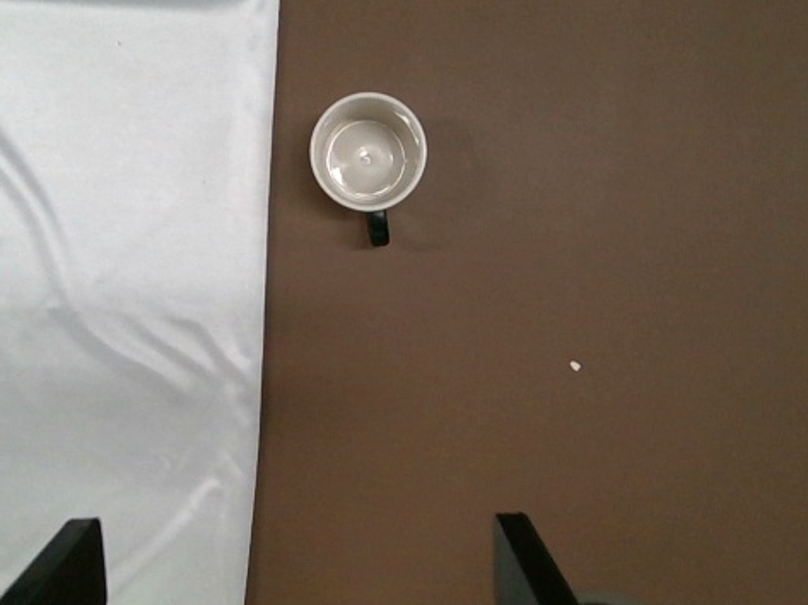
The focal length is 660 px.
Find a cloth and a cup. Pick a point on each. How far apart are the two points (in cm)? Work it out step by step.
Cloth: pixel (35, 129), depth: about 62.1 cm
Cup: pixel (368, 144), depth: about 61.6 cm
Gap across the image: about 31.5 cm
Depth gap = 62.1 - 61.6 = 0.5 cm
Distance = sqrt(gap across the image^2 + depth gap^2) = sqrt(31.5^2 + 0.5^2) = 31.5 cm
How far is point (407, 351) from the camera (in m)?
0.638
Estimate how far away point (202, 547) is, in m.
0.662
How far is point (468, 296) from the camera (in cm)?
63.0
